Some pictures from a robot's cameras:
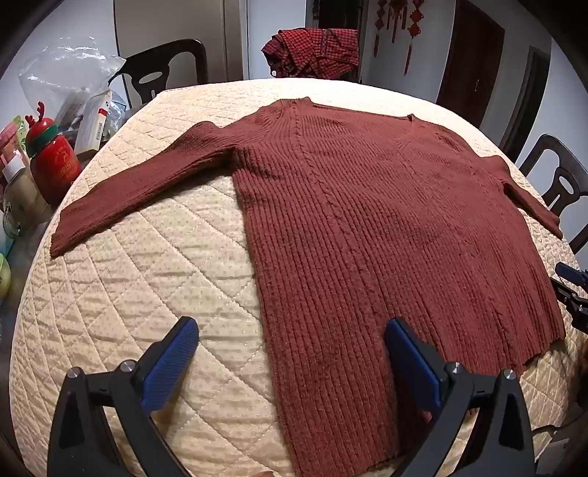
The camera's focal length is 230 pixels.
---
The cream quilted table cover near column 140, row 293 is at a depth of 9.9 centimeters.
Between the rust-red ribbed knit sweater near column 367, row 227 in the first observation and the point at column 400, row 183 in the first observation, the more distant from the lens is the point at column 400, row 183 in the first observation.
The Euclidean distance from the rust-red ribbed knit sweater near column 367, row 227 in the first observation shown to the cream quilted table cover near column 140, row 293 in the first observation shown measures 13.0 centimeters.
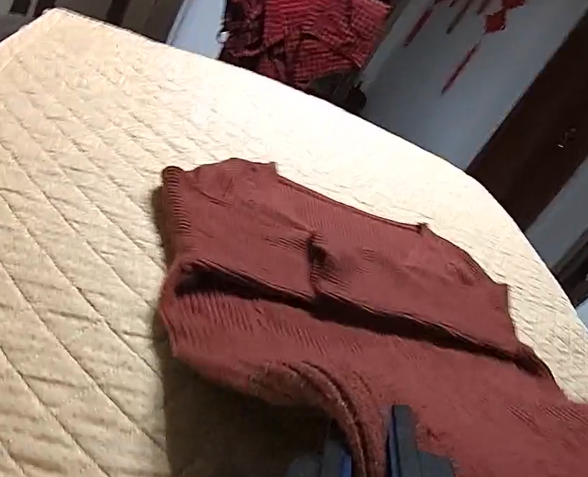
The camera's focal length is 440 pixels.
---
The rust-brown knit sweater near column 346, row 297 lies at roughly 26.3 centimeters from the camera.
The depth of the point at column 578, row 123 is 251.5 centimeters.
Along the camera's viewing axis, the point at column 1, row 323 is 18.0 centimeters out.
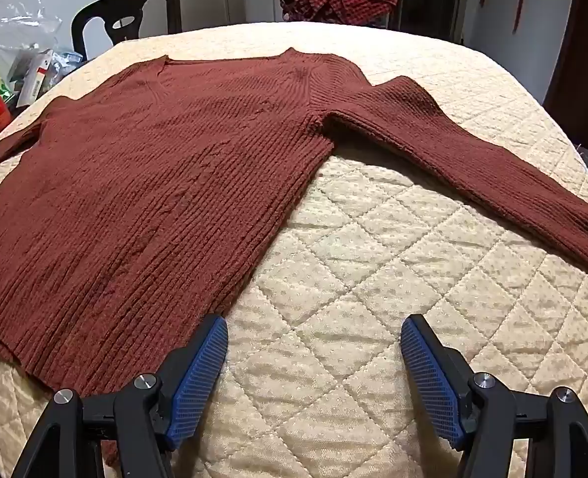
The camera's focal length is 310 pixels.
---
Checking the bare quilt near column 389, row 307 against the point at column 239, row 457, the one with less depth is the point at column 239, row 457.
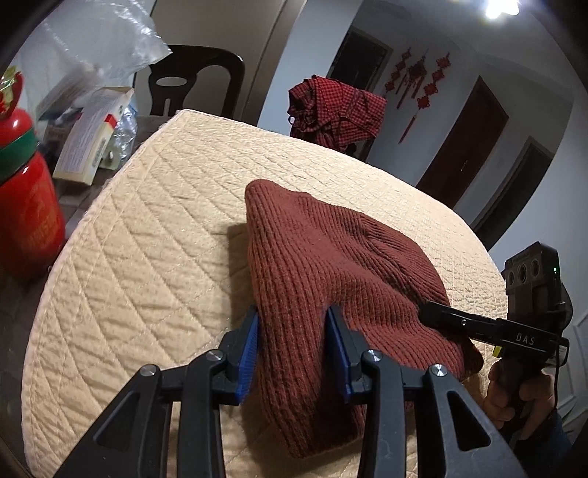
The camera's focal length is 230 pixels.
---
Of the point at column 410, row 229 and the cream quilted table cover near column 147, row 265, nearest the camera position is the cream quilted table cover near column 147, row 265.
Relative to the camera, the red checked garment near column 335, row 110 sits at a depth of 80.7 centimeters.
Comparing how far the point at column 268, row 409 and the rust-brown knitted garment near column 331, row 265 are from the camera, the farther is the rust-brown knitted garment near column 331, row 265.
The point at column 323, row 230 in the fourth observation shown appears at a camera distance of 17.7 centimeters.
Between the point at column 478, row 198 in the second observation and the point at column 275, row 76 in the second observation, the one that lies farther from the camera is the point at column 275, row 76 in the second observation.
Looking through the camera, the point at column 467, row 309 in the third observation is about 11.5 centimeters away.
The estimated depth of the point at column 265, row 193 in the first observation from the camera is 13.4 centimeters.
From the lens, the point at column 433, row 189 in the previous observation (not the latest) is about 16.5 centimeters away.
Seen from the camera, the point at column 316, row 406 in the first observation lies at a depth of 7.0 centimeters.
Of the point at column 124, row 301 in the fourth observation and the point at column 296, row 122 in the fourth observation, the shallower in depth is the point at column 124, row 301 in the fourth observation.
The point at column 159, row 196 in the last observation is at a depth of 17.7 centimeters.
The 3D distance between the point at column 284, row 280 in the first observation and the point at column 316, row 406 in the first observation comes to 5.8 centimeters.
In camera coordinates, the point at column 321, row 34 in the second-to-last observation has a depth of 42.5 centimeters.
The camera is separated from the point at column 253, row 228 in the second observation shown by 30.0 centimeters.
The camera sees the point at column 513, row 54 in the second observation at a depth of 236.6 centimeters.
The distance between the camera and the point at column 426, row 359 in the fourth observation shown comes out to 11.7 centimeters.
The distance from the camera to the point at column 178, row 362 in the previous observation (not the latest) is 8.3 centimeters.
